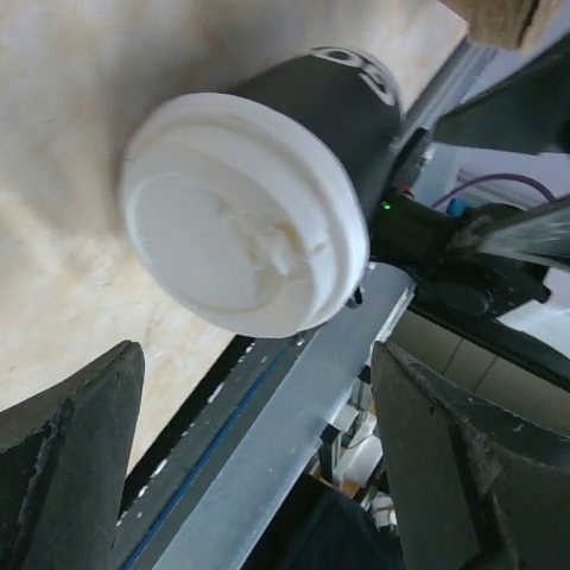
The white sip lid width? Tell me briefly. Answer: roughly 84 mm
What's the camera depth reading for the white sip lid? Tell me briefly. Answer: Roughly 152 mm from the viewpoint.
